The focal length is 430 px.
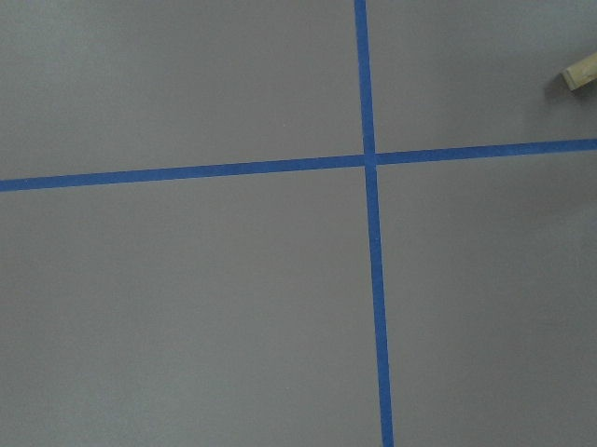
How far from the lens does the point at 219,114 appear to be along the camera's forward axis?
379 mm

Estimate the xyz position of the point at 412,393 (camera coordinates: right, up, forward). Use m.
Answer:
(0.101, -0.149, 0.383)

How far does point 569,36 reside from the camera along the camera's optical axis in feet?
1.21

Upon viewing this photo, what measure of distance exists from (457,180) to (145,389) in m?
0.33

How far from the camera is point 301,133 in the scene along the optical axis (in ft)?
1.24

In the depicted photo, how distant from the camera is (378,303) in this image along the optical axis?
38.1cm

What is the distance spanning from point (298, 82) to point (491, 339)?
0.923ft

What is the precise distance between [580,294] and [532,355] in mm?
68

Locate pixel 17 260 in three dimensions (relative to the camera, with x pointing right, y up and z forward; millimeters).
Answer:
(-252, -31, 387)

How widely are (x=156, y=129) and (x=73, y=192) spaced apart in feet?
0.30

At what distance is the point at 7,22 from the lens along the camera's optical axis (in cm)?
38.2

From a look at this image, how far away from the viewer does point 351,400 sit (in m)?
0.38

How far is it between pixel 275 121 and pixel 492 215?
206 millimetres

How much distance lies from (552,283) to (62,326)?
17.17 inches

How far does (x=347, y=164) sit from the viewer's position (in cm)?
37.8

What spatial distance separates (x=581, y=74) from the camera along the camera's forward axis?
35.3cm

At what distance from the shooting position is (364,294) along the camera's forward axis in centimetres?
38.1

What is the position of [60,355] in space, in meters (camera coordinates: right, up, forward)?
(-0.215, -0.117, 0.390)
